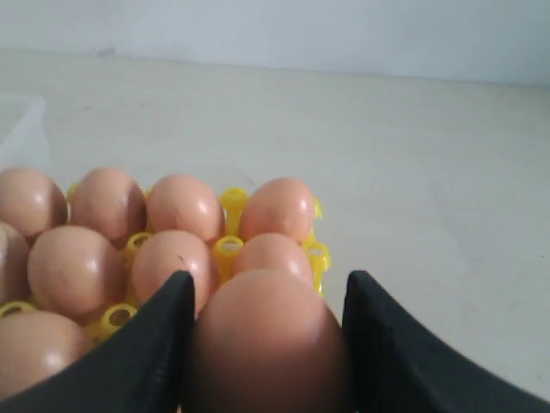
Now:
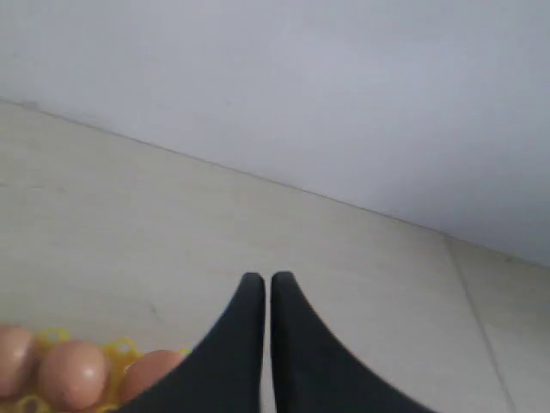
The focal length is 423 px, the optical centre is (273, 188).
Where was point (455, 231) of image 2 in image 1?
out of view
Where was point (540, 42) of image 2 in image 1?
out of view
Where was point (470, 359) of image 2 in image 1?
out of view
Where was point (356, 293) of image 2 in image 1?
[468, 151]
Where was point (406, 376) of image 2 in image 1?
out of view
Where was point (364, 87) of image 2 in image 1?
out of view
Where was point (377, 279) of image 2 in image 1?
[491, 137]
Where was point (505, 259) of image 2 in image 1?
out of view
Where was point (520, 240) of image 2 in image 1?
out of view
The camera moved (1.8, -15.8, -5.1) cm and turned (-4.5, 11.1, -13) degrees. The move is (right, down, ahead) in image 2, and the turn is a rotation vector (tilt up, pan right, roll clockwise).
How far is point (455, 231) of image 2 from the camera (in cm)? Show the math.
Same point in image 1: out of view, so can't triangulate
Depth by eye: about 63.3 cm
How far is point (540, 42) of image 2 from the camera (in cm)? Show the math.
Same point in image 1: out of view, so can't triangulate
Depth by eye: about 40.6 cm
